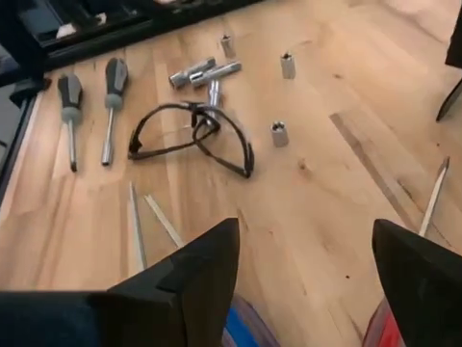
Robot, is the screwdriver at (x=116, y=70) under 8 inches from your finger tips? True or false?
False.

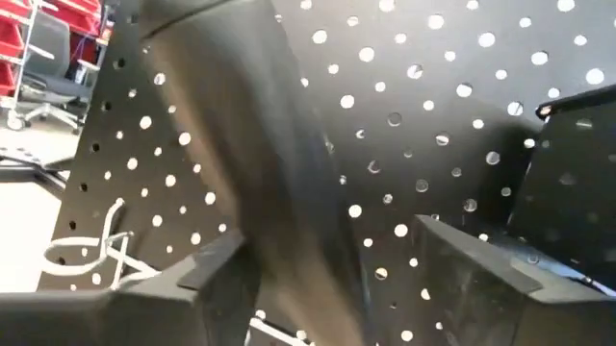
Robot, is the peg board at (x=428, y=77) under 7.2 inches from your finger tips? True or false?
True.

